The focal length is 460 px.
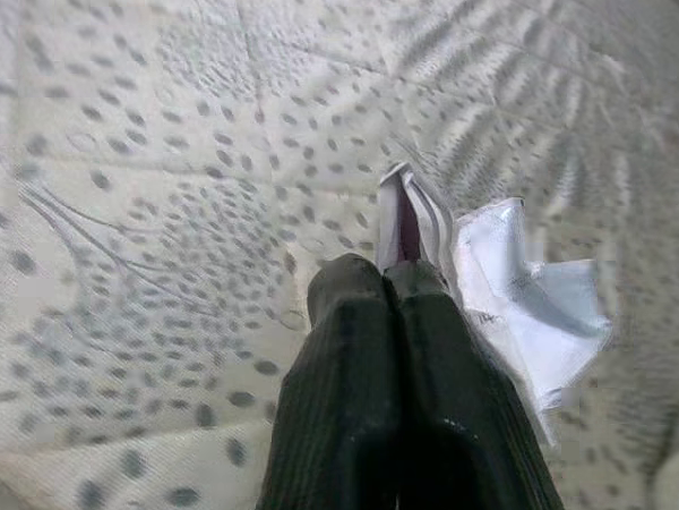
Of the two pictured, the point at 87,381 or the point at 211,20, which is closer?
the point at 87,381

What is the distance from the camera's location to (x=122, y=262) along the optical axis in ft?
0.53

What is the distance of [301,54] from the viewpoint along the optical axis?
0.877 feet

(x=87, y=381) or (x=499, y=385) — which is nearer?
(x=499, y=385)

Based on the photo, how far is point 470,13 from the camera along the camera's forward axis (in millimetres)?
410

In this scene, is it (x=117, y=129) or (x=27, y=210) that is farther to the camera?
(x=117, y=129)

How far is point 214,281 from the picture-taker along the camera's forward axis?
17.4cm

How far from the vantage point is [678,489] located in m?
0.21

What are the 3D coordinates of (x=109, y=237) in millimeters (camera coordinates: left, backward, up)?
(82, -165, 6)

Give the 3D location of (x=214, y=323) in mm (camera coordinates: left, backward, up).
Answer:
(45, -165, -25)

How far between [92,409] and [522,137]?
12.77 inches

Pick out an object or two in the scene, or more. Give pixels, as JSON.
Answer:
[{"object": "crumpled white wrapper", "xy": [515, 306]}]

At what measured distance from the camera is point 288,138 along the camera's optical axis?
0.23m

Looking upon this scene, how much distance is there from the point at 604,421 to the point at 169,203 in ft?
0.78

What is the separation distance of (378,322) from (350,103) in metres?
0.22

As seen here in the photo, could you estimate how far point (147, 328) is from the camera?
154 millimetres

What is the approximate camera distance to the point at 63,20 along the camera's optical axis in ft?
0.67

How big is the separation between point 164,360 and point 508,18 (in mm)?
459
